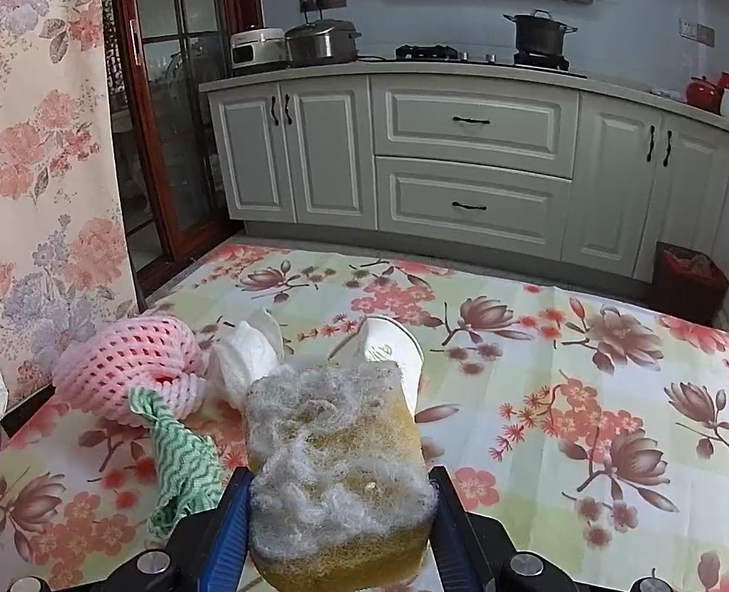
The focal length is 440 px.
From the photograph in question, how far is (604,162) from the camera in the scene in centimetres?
132.0

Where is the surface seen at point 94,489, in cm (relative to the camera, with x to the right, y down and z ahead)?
(-17.6, 11.9, 22.8)

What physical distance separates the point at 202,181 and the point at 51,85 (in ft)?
5.463

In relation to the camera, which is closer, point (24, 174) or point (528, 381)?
point (528, 381)

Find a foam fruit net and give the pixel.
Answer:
[128,364]

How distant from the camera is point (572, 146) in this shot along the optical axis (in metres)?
1.343

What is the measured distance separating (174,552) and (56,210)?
2.215ft

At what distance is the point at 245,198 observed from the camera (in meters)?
1.996

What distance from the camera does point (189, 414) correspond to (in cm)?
28.4

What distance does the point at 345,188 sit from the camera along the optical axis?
1.782 meters

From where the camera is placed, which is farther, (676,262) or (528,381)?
(676,262)

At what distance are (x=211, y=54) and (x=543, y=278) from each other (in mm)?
1932

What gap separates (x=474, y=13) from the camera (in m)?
1.654

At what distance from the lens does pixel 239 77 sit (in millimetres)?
1667

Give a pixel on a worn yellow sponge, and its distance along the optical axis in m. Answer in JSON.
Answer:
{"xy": [337, 472], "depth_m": 0.104}

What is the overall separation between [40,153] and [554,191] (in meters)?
1.486

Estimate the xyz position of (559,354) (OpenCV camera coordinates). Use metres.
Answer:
(0.152, 0.041, 0.318)

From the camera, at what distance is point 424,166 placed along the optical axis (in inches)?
63.23

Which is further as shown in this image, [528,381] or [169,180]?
[169,180]
